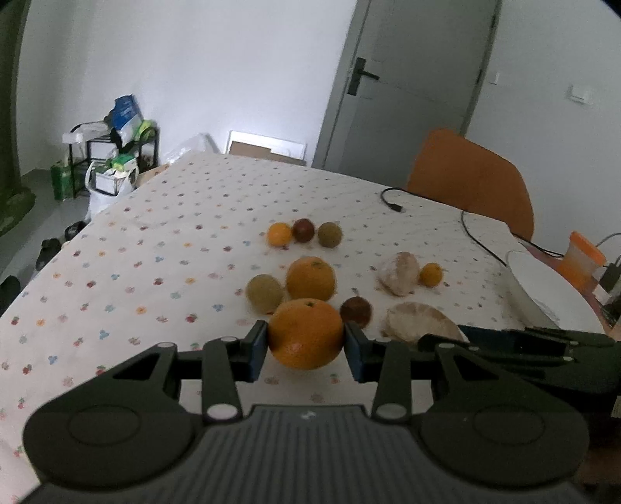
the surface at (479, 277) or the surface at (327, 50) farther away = surface at (327, 50)
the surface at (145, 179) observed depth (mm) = 1446
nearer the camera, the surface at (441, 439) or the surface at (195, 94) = surface at (441, 439)
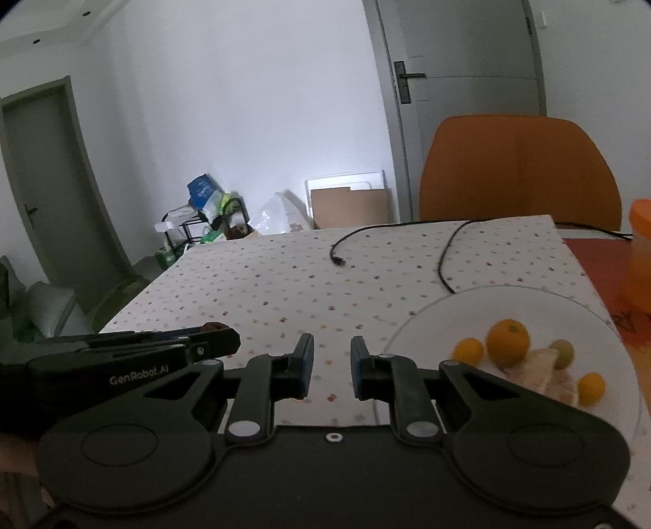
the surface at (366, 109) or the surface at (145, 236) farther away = surface at (145, 236)
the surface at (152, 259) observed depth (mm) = 2466
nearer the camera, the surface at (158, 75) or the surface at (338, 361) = surface at (338, 361)
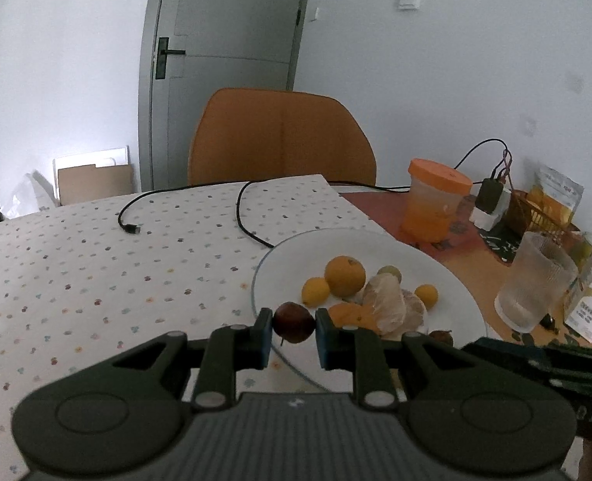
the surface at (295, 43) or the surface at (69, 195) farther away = surface at (295, 43)
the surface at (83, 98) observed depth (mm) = 1074
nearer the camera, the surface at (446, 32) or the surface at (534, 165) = surface at (534, 165)
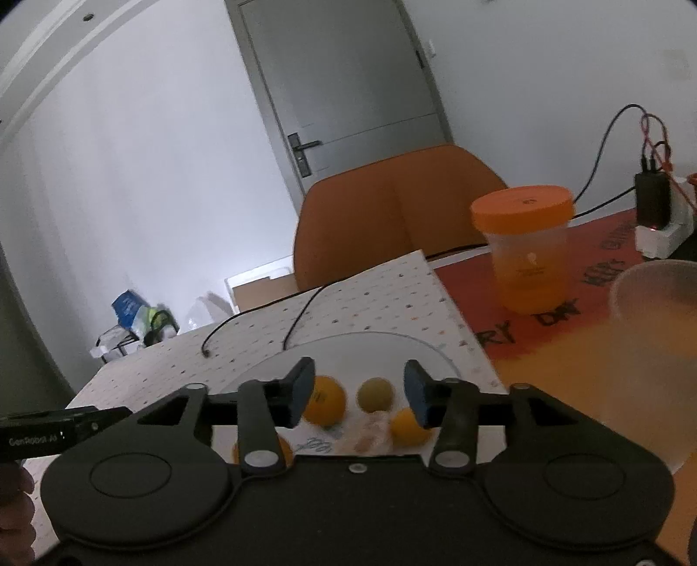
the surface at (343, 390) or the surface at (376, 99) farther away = surface at (376, 99)
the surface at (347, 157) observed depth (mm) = 1572
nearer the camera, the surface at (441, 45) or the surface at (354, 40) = surface at (441, 45)
